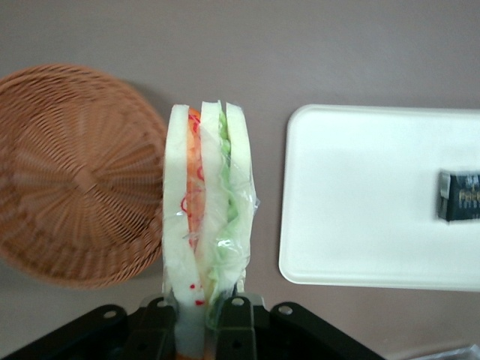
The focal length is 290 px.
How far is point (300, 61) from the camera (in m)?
0.39
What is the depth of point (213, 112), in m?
0.18
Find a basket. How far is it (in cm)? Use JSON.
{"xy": [82, 139], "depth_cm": 40.0}
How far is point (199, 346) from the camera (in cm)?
12.3
